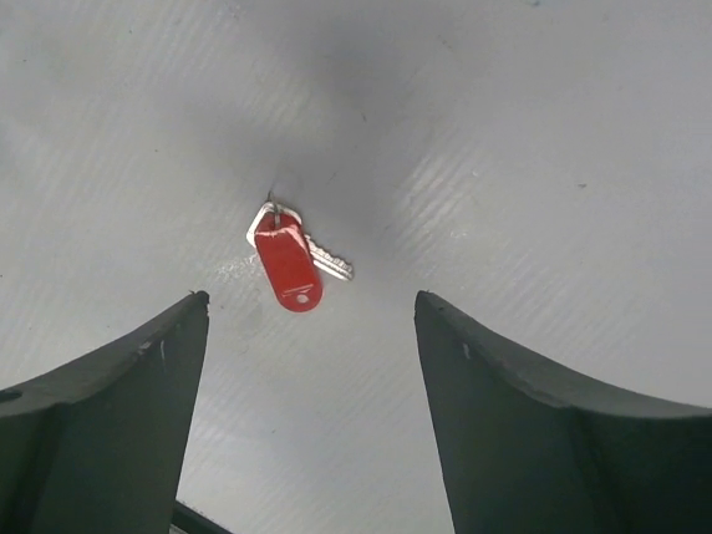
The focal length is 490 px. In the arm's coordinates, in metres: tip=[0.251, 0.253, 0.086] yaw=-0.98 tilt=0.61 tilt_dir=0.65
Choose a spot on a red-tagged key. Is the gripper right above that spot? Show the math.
Red-tagged key: pixel (288, 267)
Where the gripper would land: (320, 238)
Error right in the picture ~ -0.015 m
Error up in the picture ~ -0.012 m
Picture right, in the arm's axes = (cos(yaw), sin(yaw)) = (cos(-0.98), sin(-0.98)) = (0.557, -0.830)
Picture up, in the arm's axes = (-sin(yaw), cos(yaw)) = (0.830, 0.557)
Move = error right * picture right + error up * picture up = -0.015 * (0.557, -0.830) + (-0.012) * (0.830, 0.557) = (-0.018, 0.006) m
Target = tip + move = (0.251, 0.253) + (-0.018, 0.006) = (0.233, 0.259) m
Distance to move = sqrt((-0.018)**2 + 0.006**2) = 0.019 m
Lined up (within 0.02 m)? 0.019 < 0.02, so yes
